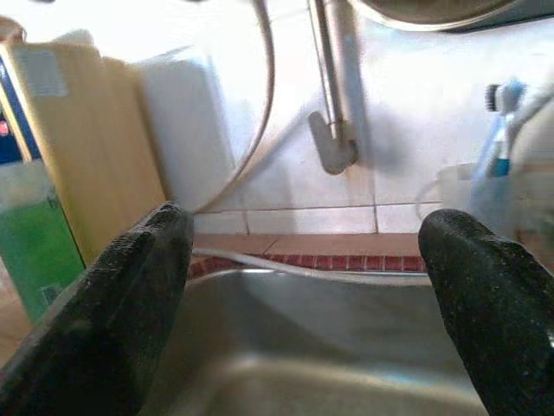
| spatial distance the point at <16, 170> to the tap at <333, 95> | 31.4 cm |
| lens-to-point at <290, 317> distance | 42.5 cm |
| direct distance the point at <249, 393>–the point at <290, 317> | 10.5 cm |
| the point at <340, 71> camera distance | 39.5 cm |
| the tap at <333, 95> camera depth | 38.1 cm |
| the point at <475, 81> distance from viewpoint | 34.8 cm |
